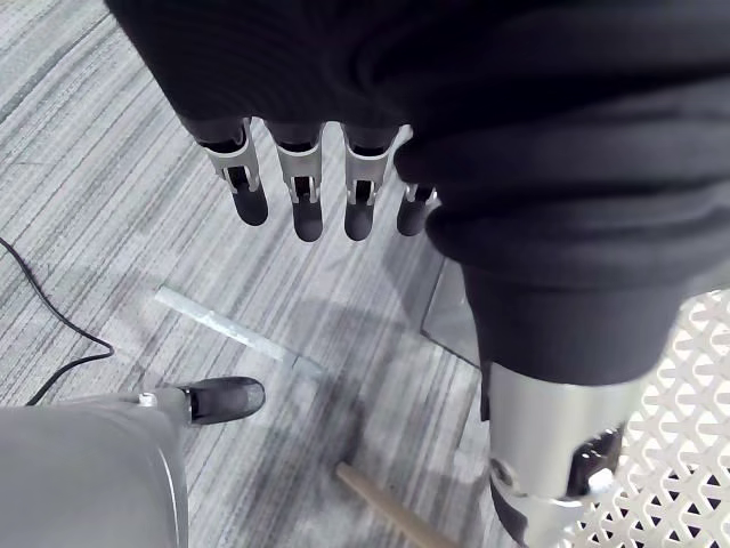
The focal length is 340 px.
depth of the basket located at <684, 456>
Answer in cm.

It's roughly 19.7 centimetres from the lens.

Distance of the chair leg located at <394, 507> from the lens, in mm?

It's about 486 millimetres away.

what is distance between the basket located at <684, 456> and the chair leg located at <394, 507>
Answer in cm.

39.1 centimetres or so.

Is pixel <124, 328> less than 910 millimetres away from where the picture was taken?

yep

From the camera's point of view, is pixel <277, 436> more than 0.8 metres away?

nope

